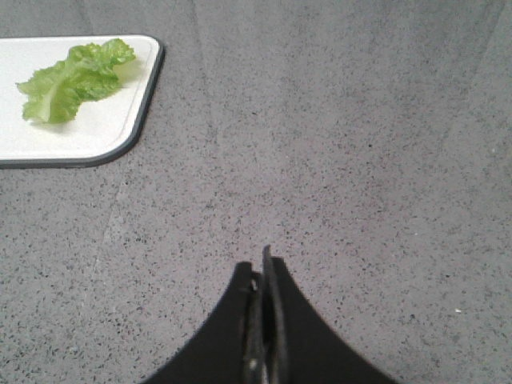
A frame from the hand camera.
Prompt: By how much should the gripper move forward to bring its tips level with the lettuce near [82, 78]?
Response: 35.4cm

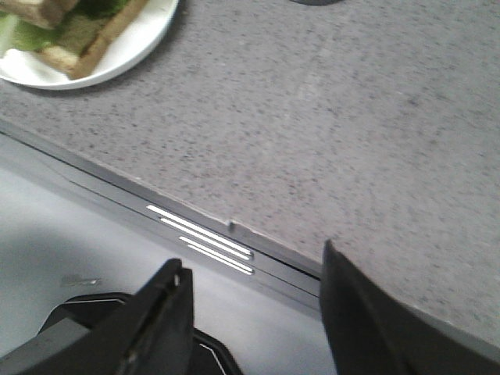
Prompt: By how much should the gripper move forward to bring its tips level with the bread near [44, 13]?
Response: 17.3cm

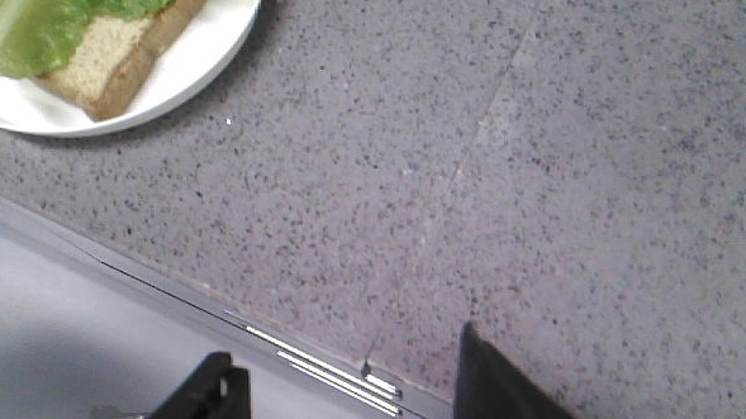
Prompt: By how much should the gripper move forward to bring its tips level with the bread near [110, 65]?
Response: 19.5cm

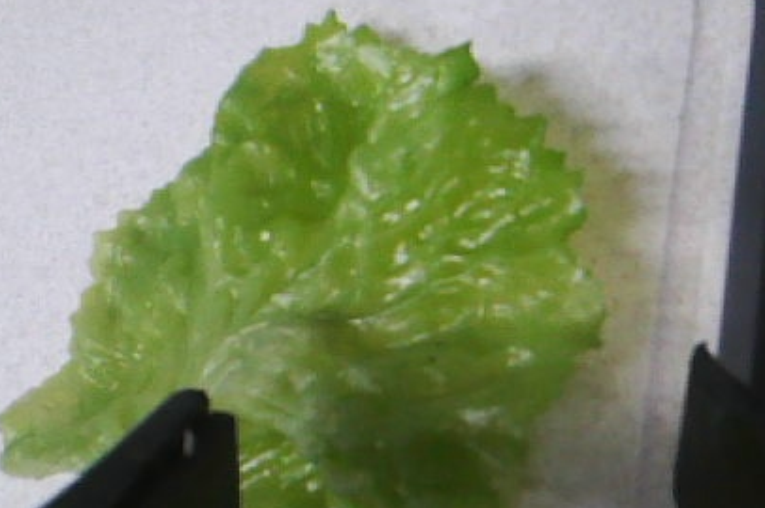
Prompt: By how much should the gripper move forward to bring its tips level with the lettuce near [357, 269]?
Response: 4.1cm

